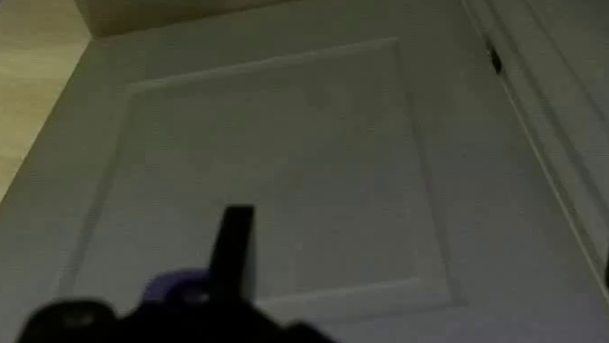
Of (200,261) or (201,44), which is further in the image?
(201,44)

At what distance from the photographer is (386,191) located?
0.832m

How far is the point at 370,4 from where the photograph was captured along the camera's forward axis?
4.287ft

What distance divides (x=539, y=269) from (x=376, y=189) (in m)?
0.230

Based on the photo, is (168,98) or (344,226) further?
(168,98)

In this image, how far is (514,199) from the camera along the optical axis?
77.8cm

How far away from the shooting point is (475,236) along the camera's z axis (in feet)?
2.430

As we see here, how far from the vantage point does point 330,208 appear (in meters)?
0.826

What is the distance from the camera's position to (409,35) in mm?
1168

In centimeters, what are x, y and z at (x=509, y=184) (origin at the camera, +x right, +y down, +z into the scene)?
(24.9, 1.6, 80.0)

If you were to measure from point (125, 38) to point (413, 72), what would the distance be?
66.1 centimetres

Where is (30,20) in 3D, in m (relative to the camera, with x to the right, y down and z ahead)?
(-0.623, -0.344, 1.488)

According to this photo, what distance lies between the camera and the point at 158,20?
1.427m

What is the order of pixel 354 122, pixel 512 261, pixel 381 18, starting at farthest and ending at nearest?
pixel 381 18 → pixel 354 122 → pixel 512 261

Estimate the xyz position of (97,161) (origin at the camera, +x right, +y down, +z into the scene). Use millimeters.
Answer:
(-320, -15, 1015)

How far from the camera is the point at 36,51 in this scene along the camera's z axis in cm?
154.1

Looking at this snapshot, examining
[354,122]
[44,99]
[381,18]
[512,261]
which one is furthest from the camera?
[44,99]

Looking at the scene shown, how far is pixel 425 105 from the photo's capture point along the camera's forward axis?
0.978 meters

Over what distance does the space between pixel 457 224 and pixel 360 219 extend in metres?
0.115

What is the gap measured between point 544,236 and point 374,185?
219 mm

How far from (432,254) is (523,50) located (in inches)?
15.48

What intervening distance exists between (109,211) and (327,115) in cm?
34.8

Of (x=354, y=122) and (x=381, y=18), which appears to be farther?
(x=381, y=18)
